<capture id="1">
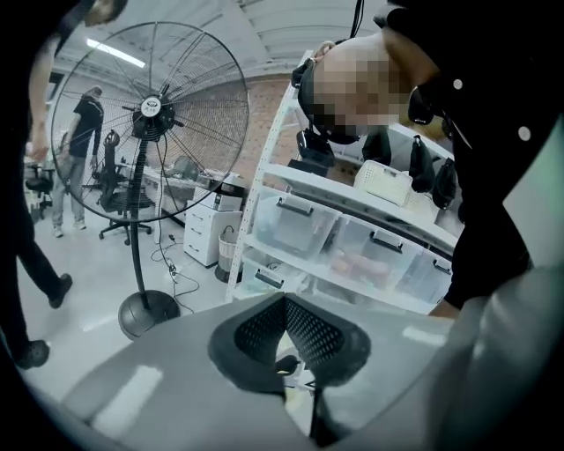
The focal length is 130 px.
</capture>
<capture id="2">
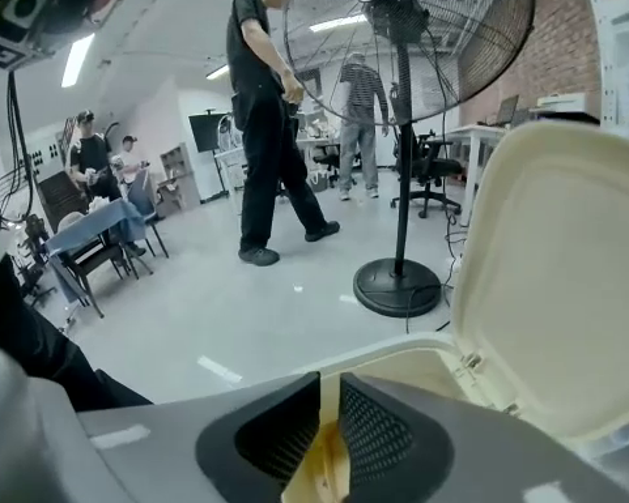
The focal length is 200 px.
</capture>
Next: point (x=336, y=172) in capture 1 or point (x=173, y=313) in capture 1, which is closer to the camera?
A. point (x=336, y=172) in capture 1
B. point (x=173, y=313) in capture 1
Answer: B
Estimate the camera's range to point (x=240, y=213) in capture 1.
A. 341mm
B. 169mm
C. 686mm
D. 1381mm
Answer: D
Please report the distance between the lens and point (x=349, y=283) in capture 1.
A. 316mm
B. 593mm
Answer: B
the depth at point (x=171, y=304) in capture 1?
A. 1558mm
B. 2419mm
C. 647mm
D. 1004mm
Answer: C
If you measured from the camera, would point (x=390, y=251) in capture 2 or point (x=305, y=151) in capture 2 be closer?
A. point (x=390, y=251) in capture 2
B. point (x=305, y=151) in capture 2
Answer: A
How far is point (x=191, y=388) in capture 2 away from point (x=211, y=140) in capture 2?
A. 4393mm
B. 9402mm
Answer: A
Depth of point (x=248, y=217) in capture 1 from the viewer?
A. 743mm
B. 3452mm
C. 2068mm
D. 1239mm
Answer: A
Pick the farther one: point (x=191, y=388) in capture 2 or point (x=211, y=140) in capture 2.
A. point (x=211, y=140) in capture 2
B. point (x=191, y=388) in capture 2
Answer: A
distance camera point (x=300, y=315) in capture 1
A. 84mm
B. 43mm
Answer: A
